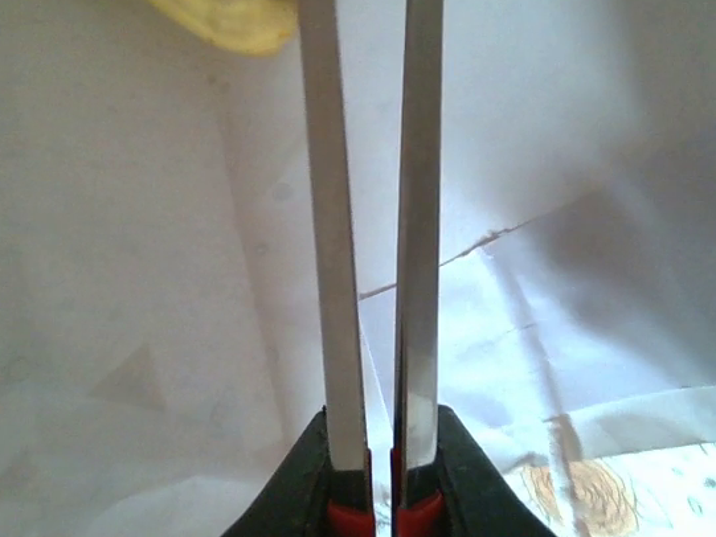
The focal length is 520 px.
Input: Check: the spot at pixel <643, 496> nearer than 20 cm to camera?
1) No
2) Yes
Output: 2)
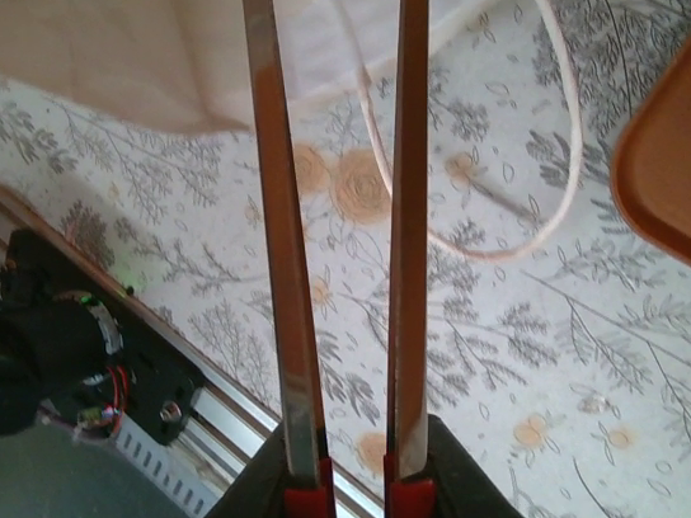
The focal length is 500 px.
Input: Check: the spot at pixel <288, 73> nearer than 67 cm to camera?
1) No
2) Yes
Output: 2)
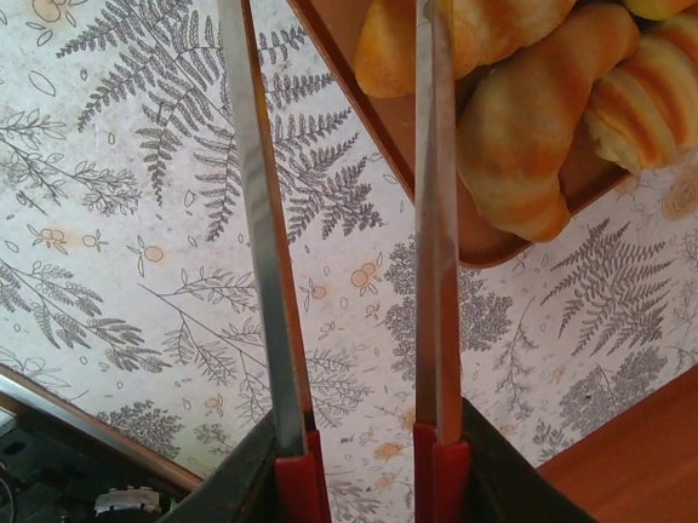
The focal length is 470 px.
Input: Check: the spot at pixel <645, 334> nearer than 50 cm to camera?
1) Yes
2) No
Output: 1)
